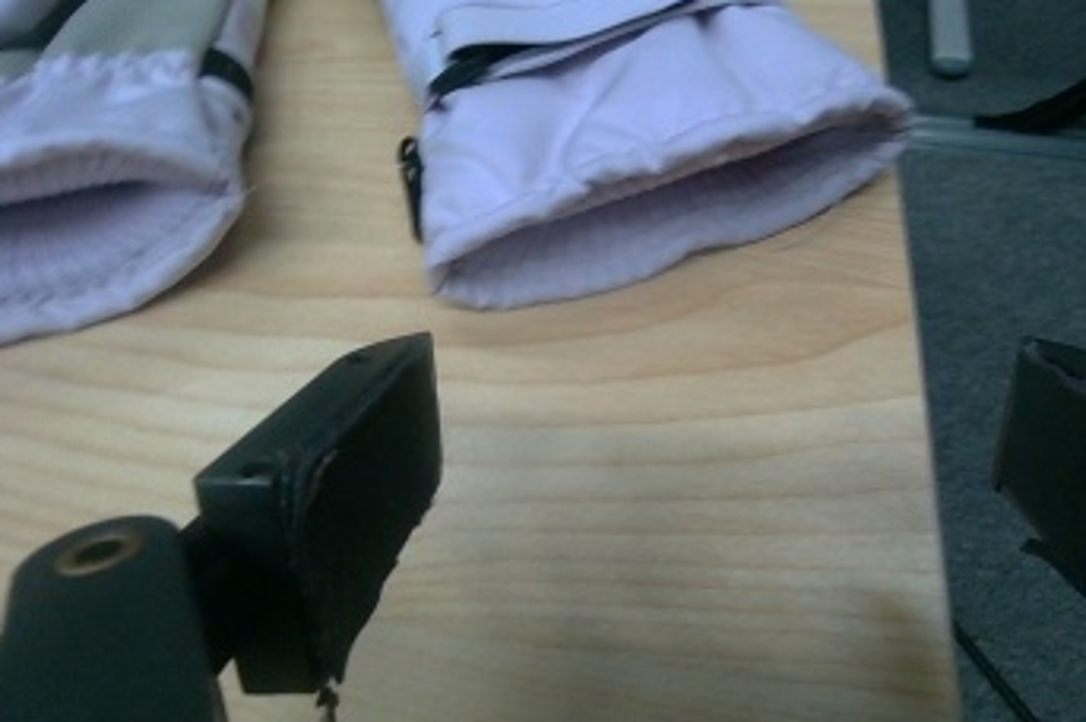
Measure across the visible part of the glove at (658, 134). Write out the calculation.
Real size ≈ 11.5 cm
Edges: (422, 134), (903, 134)
Apparent size = 903 - 422 = 481 px
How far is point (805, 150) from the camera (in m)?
0.166
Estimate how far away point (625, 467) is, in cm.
13.3
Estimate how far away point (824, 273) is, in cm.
16.2
